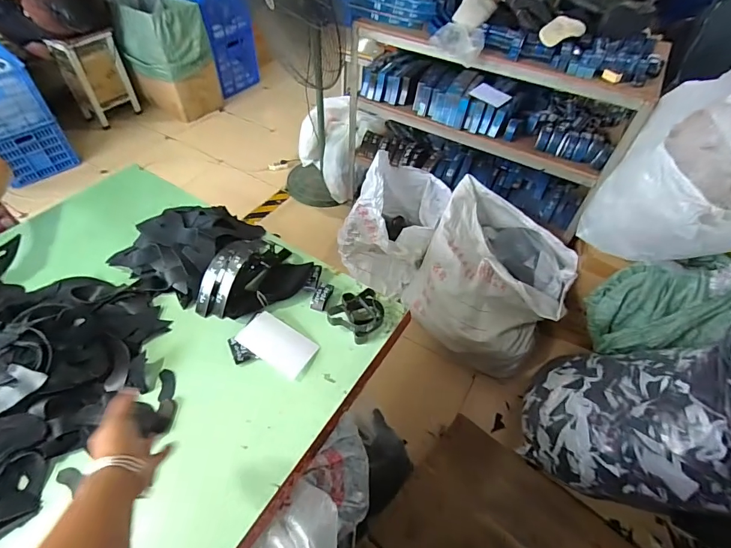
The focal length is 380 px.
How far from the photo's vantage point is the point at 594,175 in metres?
1.304

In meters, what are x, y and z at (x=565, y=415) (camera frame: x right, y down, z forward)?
(0.646, 0.460, 1.247)

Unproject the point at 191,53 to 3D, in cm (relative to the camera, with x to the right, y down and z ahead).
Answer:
(-108.9, -138.6, 241.2)

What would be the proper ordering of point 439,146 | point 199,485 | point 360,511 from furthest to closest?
1. point 439,146
2. point 360,511
3. point 199,485

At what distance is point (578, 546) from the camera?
3.867 ft

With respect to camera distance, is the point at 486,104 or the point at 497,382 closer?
the point at 486,104

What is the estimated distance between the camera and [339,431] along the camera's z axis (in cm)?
84.0

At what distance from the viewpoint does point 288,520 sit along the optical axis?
67.9 cm

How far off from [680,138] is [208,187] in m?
2.215

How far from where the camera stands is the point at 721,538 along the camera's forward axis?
1238 millimetres

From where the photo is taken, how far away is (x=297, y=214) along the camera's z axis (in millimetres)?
2134

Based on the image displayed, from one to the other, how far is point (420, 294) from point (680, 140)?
975 mm

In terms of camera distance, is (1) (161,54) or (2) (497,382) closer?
(2) (497,382)

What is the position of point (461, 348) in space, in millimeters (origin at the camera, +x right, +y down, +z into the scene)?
(388, 302, 1558)

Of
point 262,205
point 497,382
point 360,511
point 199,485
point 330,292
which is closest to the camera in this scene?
point 199,485

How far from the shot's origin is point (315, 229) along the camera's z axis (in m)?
2.061

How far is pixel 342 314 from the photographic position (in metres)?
0.853

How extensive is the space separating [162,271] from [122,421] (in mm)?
523

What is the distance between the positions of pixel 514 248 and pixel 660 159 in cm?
62.8

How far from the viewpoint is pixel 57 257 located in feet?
3.302

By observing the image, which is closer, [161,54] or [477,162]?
[477,162]

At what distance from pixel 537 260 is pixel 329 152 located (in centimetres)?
127.4

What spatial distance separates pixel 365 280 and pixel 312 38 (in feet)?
3.615
